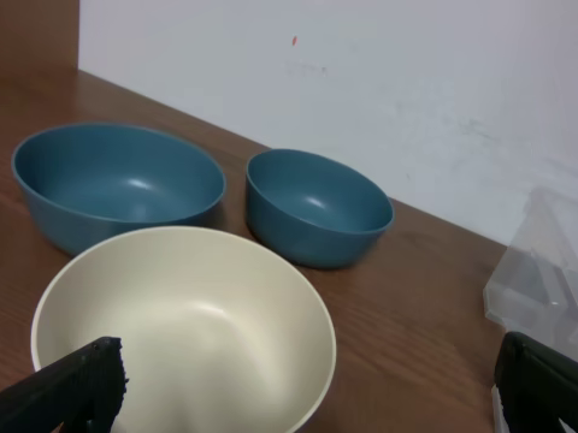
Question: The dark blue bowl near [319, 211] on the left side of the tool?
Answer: no

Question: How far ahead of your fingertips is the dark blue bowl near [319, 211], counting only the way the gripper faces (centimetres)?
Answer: 37.5 centimetres

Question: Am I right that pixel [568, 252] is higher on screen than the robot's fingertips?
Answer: yes

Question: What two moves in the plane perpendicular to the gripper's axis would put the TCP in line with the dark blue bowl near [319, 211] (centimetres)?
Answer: 2.1 centimetres right, 13.7 centimetres down

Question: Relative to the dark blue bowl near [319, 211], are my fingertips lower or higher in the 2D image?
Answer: lower

